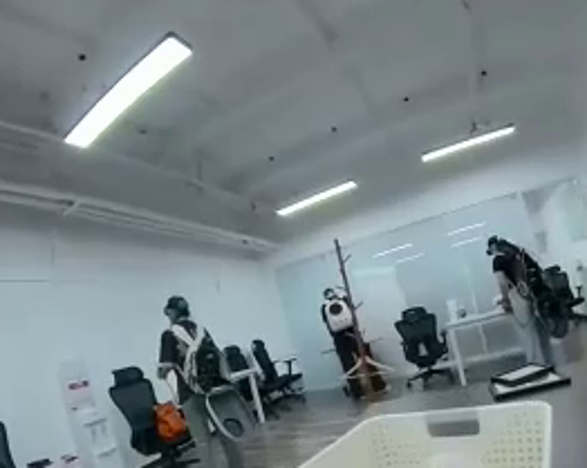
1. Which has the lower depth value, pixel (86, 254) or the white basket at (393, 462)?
the white basket at (393, 462)
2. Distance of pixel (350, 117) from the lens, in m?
4.72 m
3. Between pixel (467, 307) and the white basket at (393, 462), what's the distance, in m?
4.69 m
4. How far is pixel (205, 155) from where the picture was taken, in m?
4.88 m
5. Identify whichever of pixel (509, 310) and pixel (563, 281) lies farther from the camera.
pixel (563, 281)
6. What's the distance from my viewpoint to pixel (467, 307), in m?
4.38 m
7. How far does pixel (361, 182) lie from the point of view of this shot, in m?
5.64 m
